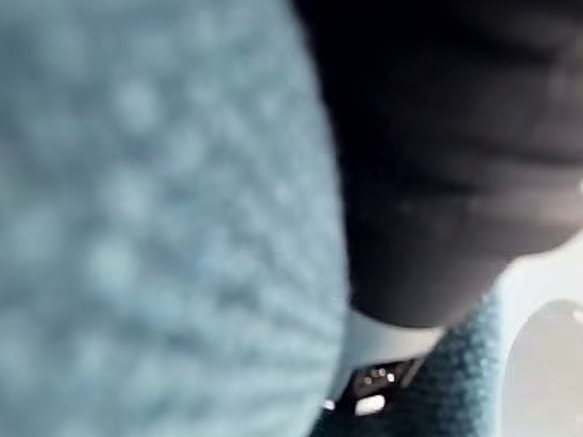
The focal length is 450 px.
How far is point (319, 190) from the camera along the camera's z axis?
0.198 ft

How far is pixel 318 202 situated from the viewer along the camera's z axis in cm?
6.0

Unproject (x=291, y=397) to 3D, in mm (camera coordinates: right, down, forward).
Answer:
(0, 25, 61)

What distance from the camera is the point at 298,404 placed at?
63 mm

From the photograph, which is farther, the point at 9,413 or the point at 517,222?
the point at 517,222

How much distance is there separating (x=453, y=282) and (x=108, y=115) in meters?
0.05

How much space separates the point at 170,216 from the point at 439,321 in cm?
5.1

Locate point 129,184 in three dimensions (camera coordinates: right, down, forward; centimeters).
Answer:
(-1.5, -0.3, 4.2)

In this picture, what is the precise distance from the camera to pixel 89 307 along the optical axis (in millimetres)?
40

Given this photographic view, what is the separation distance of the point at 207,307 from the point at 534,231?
45 mm

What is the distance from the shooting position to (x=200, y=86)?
4.6cm

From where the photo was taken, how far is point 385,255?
6.7 centimetres

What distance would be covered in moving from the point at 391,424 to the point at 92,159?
73mm

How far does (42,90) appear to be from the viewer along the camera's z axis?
0.04 metres

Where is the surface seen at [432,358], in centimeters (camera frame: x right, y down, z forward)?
(2.7, 2.7, 8.5)

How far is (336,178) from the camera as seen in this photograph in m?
0.06

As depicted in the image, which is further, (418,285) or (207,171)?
(418,285)

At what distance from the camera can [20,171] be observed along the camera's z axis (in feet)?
0.12

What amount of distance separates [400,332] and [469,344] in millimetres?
21

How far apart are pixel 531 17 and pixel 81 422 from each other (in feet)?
0.18
